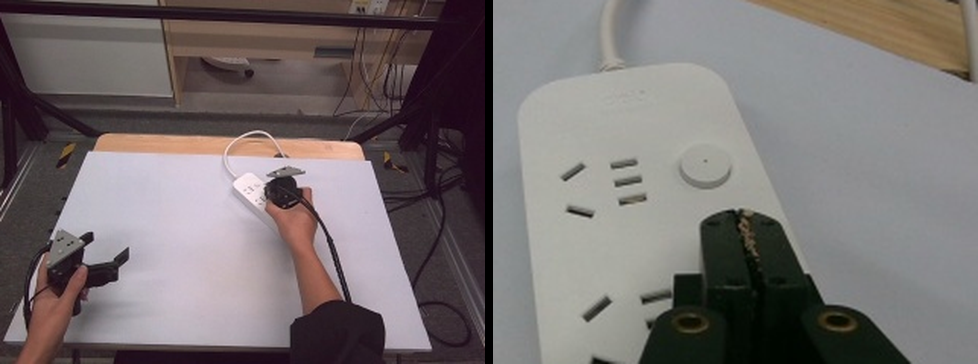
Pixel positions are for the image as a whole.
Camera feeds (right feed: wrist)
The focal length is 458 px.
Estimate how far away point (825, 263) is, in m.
0.151
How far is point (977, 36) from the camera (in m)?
0.230
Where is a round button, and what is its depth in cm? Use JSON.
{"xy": [708, 164], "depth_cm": 12.8}
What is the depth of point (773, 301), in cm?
7.6
